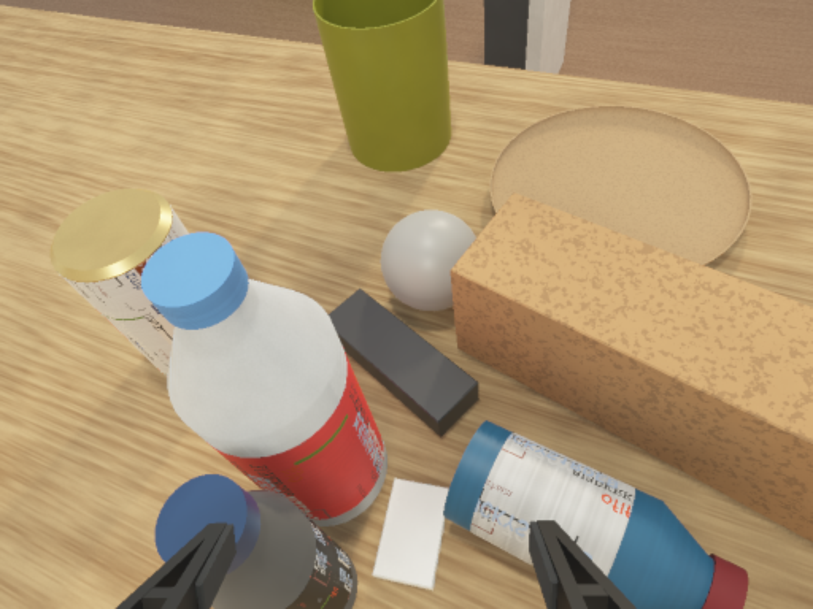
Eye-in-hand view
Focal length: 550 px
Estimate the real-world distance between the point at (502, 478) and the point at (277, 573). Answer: 11.2 centimetres
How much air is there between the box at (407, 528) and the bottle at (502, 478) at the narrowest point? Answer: 0.4 centimetres
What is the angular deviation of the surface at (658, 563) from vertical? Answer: 58 deg
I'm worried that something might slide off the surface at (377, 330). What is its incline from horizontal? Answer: 0 deg
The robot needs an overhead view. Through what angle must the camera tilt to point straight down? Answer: 35 deg
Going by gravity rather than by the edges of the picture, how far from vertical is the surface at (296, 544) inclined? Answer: 18 deg
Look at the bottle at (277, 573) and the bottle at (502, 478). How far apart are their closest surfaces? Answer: 5.3 centimetres
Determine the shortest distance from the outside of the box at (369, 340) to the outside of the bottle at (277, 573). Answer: 8.2 centimetres
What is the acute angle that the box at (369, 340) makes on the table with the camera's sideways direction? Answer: 46 deg
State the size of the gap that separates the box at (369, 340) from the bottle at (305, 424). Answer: 2.3 centimetres
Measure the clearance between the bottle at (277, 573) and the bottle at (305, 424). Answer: 0.8 centimetres
